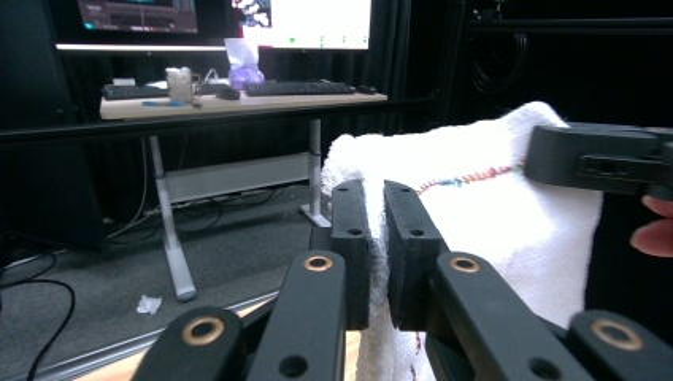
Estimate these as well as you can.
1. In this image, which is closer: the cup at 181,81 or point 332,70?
the cup at 181,81
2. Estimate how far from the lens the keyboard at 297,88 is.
roughly 1.36m
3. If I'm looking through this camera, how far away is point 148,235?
roughly 1.79m
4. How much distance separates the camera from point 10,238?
roughly 1.65m
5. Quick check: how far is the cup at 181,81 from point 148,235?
roughly 1.04m
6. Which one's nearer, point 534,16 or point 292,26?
point 534,16
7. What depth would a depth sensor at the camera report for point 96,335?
roughly 1.20m
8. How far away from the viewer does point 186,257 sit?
roughly 1.63m
